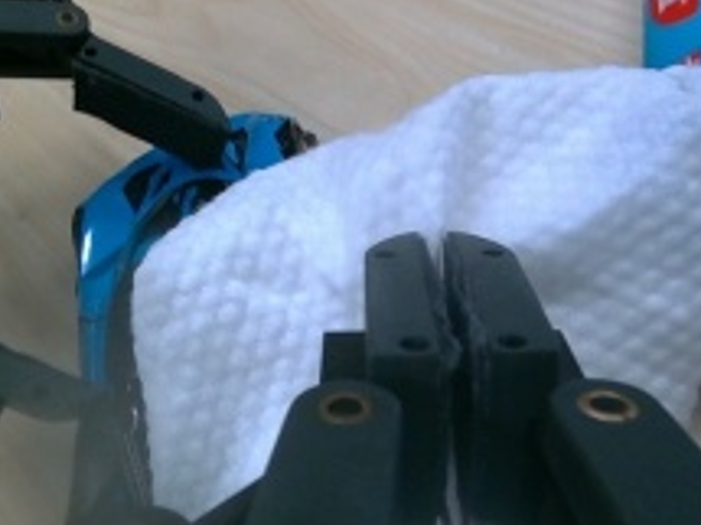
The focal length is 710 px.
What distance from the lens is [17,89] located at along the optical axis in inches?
10.93

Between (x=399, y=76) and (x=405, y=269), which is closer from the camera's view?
(x=405, y=269)

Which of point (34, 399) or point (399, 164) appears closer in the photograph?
point (399, 164)

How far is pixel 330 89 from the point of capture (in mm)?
222

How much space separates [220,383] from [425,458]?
4.1cm

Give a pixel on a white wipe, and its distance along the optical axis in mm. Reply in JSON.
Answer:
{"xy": [529, 252], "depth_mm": 89}

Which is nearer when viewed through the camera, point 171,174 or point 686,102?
point 686,102

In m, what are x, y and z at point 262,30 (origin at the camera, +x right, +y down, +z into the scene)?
(-0.031, -0.081, 0.249)

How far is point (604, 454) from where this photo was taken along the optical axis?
5.6 cm

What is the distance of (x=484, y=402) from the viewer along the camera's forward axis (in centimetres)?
6.8

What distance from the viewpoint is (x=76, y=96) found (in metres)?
0.178

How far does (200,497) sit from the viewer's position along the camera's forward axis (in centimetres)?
10.4

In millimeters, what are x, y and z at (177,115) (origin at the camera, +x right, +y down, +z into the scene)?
(-42, -36, 175)

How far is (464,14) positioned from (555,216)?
15.1 centimetres

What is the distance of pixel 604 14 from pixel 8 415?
0.203 metres

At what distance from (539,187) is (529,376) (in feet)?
0.108

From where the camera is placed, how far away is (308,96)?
224mm

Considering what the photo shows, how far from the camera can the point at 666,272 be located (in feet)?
0.295
